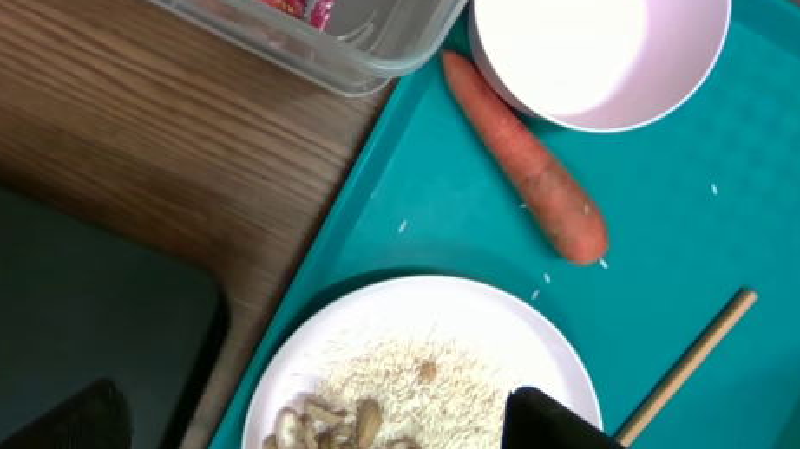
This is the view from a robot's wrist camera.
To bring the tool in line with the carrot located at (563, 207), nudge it right.
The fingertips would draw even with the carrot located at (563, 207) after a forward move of 7.1 inches.
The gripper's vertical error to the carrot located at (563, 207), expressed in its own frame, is 1.9 inches down.
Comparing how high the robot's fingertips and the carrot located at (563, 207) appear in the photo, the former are lower.
